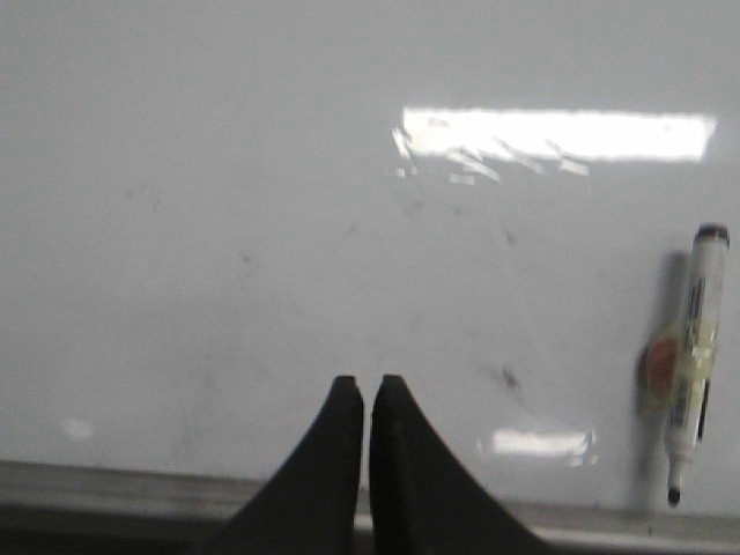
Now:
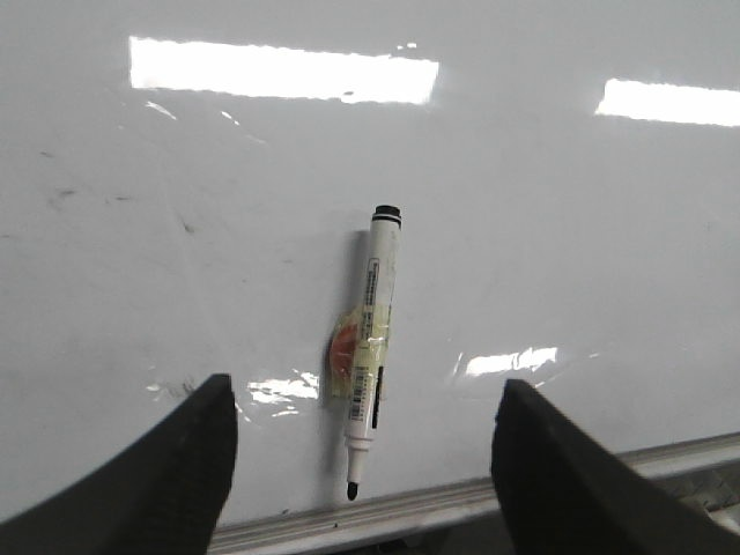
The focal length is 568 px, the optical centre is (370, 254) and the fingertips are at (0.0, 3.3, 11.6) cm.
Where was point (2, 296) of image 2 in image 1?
[369, 278]
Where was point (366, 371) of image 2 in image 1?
[691, 382]
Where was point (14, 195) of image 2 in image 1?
[381, 204]
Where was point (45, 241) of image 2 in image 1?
[400, 240]
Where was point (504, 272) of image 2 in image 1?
out of view
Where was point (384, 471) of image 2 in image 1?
[705, 490]
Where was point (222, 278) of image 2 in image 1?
[539, 282]
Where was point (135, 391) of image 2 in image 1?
[465, 369]
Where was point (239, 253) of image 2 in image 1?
[556, 262]
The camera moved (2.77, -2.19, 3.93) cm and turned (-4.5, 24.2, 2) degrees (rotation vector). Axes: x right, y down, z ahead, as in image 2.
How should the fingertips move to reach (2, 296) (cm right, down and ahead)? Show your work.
Same point in image 1: (369, 278)
Lens distortion: small
Without the rotation = (369, 278) rotated by (4.5, -24.2, -2) degrees = (114, 237)
Disparity in x = 114 - 2 = 112 px
Pixels from centre = 114 - 370 = -256 px
Depth = (focal length × move right - pixels from centre × move ahead) / disparity = (568 × 2.77 - (-256) × 3.93) / 112 = (1573.36 - (-1006.08)) / 112 = 2579.44 / 112 = 23.0 cm
Right of the camera ≈ -14.7 cm
Down from the camera ≈ 1.7 cm
From the fingertips = (right, down, depth) - fingertips = (-14.7, 1.7, 23.0) - (0.0, 3.3, 11.6) = (-14.7, -1.6, 11.4) cm
Is that point where the fingertips would close? no
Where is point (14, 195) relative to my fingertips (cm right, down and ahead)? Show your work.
Same point in image 1: (381, 204)
Lens distortion: small
Without the rotation = (381, 204) rotated by (4.5, -24.2, -2) degrees = (124, 156)
Disparity in x = 124 - 14 = 110 px
Pixels from centre = 124 - 370 = -246 px
Depth = (focal length × move right - pixels from centre × move ahead) / disparity = (568 × 2.77 - (-246) × 3.93) / 110 = (1573.36 - (-966.78)) / 110 = 2540.14 / 110 = 23.1 cm
Right of the camera ≈ -14.3 cm
Down from the camera ≈ -2.3 cm
From the fingertips = (right, down, depth) - fingertips = (-14.3, -2.3, 23.1) - (0.0, 3.3, 11.6) = (-14.3, -5.6, 11.5) cm
Is that point where the fingertips would close? no
